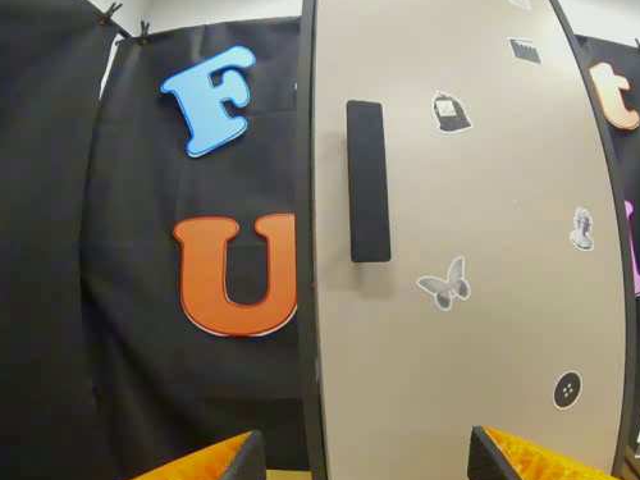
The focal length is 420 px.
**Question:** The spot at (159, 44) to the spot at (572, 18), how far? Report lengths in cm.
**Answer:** About 152.3 centimeters apart.

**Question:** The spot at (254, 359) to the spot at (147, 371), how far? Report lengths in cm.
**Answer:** About 26.7 centimeters apart.

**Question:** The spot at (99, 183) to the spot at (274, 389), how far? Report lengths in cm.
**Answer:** About 71.0 centimeters apart.

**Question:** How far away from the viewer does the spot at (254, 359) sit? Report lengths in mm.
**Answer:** 838 millimeters or so.

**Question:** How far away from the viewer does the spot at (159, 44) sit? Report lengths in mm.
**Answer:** Looks like 1045 millimeters.

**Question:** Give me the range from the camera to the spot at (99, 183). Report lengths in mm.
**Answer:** Around 935 millimeters.

